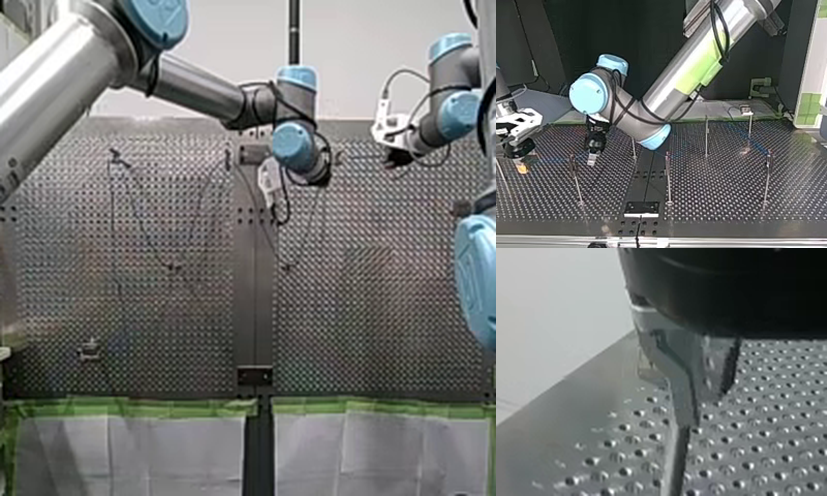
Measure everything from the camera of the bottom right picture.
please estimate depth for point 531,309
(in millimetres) 1500 mm
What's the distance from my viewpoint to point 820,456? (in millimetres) 365 mm
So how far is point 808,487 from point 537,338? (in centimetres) 126.1 cm
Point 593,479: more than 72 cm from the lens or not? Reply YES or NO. NO
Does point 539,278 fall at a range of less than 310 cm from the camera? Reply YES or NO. YES
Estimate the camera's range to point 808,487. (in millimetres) 340 mm
